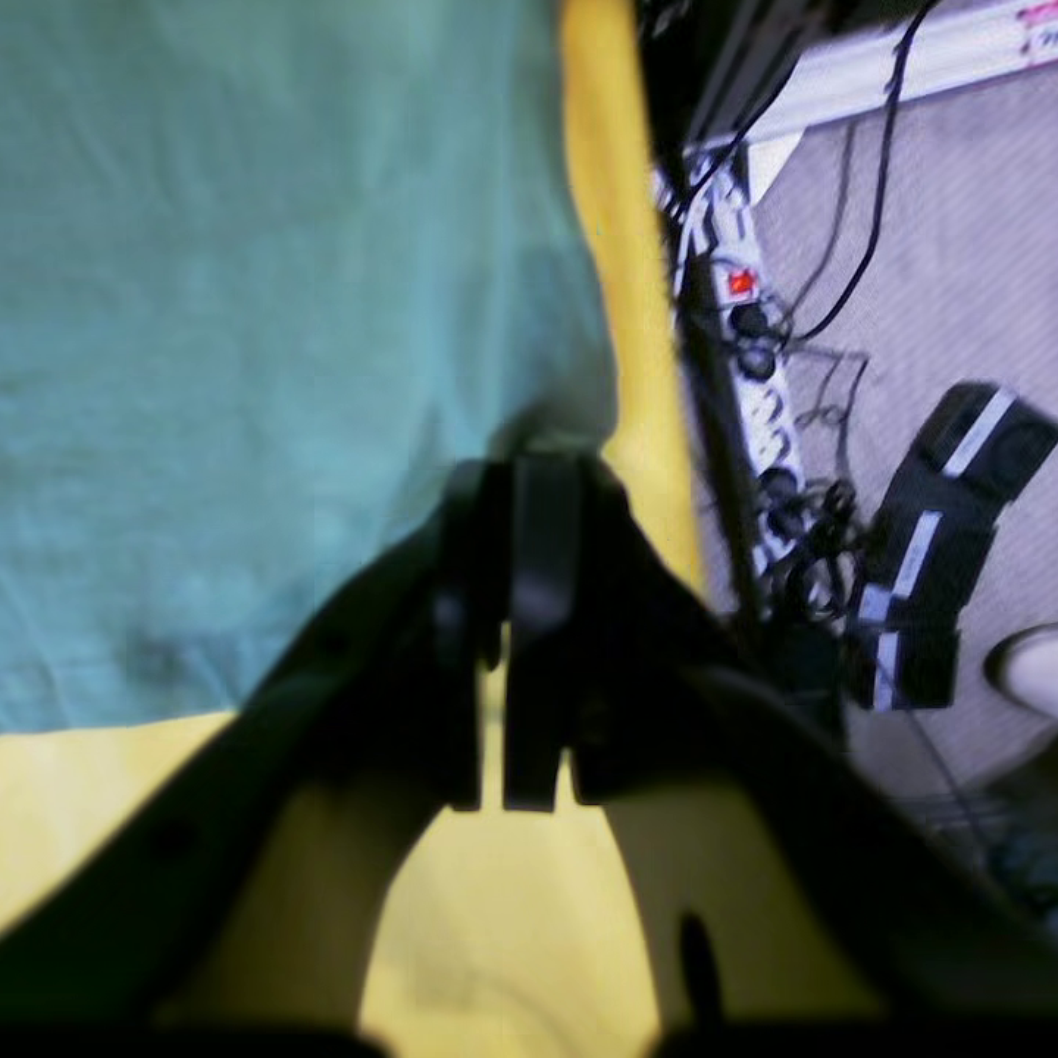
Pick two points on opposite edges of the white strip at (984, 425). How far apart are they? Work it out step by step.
True size ≈ 11.1 cm
Edge pixels: (947, 477), (1009, 391)
Size in pixels = √((1009 − 947)² + (477 − 391)²) = 106 px
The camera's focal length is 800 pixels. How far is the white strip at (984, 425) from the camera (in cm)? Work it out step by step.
Depth = focal length × true size ÷ size in pixels = 800 × 11.1 ÷ 106 = 83.8 cm
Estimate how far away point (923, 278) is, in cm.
85.4
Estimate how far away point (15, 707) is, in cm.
20.7
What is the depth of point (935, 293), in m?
0.86
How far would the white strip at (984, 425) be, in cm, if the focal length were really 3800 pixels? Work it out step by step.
Depth = focal length × true size ÷ size in pixels = 3800 × 11.1 ÷ 106 = 397.9 cm
